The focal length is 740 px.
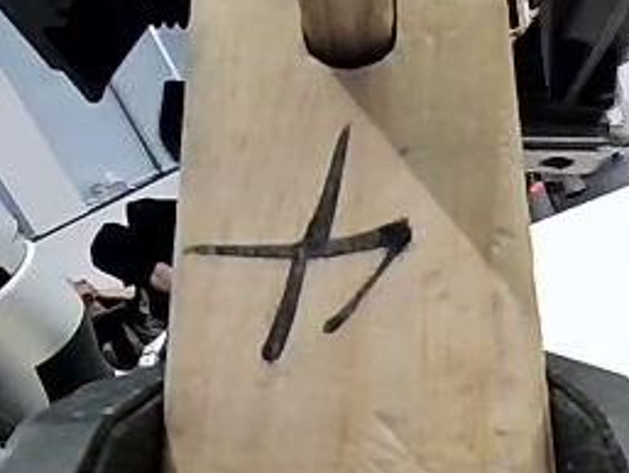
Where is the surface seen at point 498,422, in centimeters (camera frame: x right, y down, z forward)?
(2.0, 2.0, 7.7)

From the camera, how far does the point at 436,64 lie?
0.095 m

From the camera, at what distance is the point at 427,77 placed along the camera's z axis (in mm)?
94

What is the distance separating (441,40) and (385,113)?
0.012 metres

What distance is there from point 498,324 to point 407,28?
40 millimetres

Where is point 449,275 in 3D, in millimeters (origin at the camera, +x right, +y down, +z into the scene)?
(15, 4, 84)

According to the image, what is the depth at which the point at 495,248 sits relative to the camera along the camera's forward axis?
0.084 metres

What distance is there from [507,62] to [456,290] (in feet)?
0.101

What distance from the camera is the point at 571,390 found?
78 mm

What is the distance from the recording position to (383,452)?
0.077 meters

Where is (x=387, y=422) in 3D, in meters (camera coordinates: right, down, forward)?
(0.008, 0.020, 0.078)

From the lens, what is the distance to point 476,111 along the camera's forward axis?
3.60 inches

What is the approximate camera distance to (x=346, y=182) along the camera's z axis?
91 millimetres

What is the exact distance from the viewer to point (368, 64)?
96 mm

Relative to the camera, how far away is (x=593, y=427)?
72 mm
